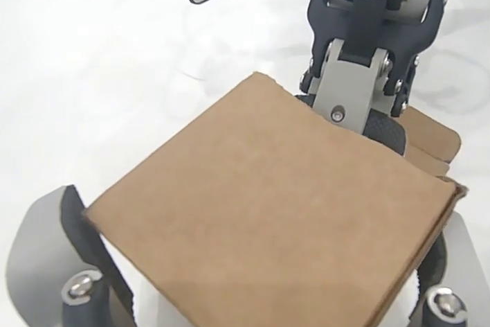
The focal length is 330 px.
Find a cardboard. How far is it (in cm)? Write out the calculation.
Position in the image: (283, 229)
Opposite edges: (202, 113), (395, 296)
Span in pixels = sqrt((395 - 202)**2 + (296 - 113)**2) = 266 px
Real span ~ 8.3 cm
Distance = focal length * real span / span in pixels = 330 * 8.3 / 266 = 10.3 cm
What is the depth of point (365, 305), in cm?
8.8
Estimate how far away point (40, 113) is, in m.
0.23
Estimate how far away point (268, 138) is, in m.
0.11
